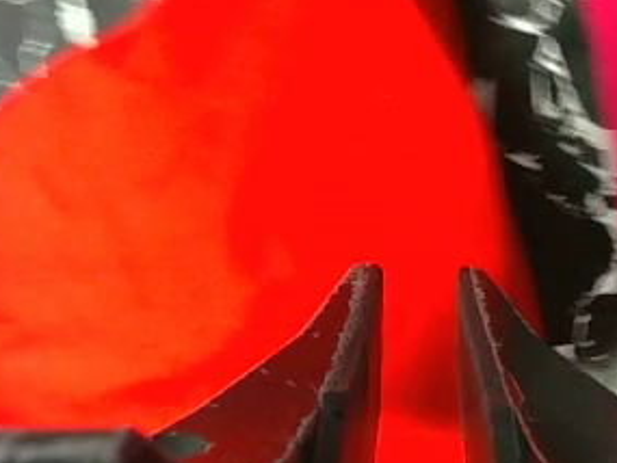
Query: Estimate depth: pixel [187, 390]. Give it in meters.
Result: That's 0.269m.
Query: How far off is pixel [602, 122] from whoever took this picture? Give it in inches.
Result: I'd estimate 5.8in.
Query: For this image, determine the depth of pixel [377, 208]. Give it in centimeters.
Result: About 19.1cm.
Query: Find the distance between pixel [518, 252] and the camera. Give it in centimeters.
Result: About 16.7cm.
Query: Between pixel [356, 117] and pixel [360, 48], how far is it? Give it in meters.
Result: Close to 0.016m.
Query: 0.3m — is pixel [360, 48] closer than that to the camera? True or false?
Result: true
